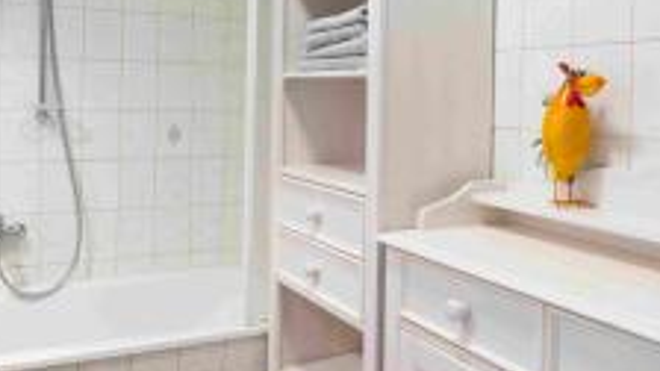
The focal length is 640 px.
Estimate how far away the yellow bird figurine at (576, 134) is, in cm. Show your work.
Edge pixels: (580, 68), (556, 204)
Actual size ≈ 27.2 cm
Size in the image = √((580 - 556)² + (204 - 68)²) = 138 px
Depth = focal length · actual size / size in the image = 640 · 27.2 / 138 = 126.1 cm
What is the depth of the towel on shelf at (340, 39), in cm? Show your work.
Edge pixels: (304, 44), (367, 34)
Actual size ≈ 16.7 cm
Size in the image = √((367 - 304)² + (44 - 34)²) = 64 px
Depth = focal length · actual size / size in the image = 640 · 16.7 / 64 = 167.0 cm
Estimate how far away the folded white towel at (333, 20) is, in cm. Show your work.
Edge pixels: (306, 29), (368, 13)
Actual size ≈ 16.6 cm
Size in the image = √((368 - 306)² + (29 - 13)²) = 64 px
Depth = focal length · actual size / size in the image = 640 · 16.6 / 64 = 166.0 cm
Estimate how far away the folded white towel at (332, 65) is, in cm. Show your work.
Edge pixels: (298, 66), (366, 63)
Actual size ≈ 17.8 cm
Size in the image = √((366 - 298)² + (66 - 63)²) = 68 px
Depth = focal length · actual size / size in the image = 640 · 17.8 / 68 = 167.5 cm
